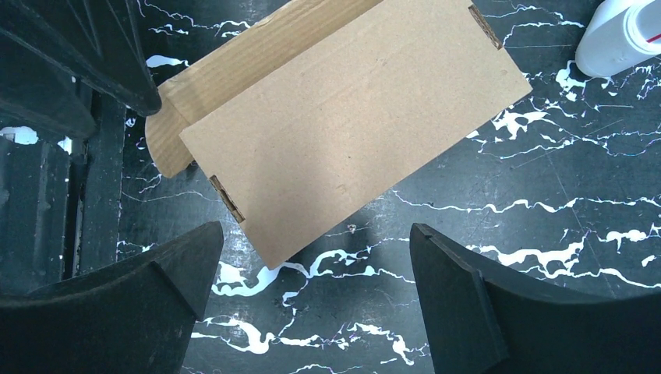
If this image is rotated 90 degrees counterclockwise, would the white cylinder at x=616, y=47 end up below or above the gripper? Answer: above
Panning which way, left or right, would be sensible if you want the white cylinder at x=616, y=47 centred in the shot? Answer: right
